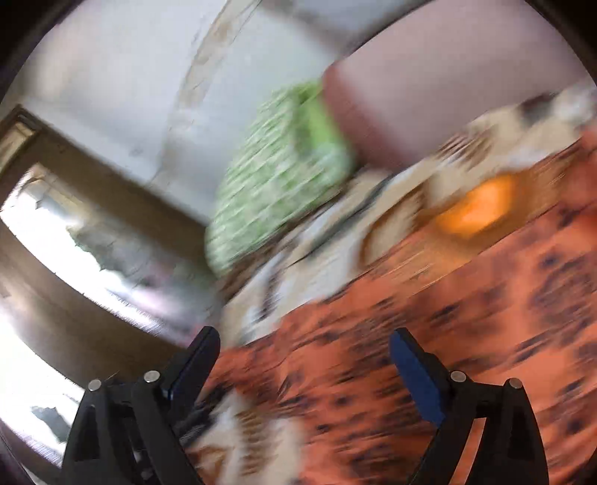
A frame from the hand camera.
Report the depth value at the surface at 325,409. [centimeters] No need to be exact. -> Roughly 21 centimeters.
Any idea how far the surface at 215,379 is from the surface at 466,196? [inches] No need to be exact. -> roughly 26 inches
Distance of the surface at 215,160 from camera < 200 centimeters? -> Yes.
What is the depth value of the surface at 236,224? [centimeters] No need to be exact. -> I'd say 53 centimeters.
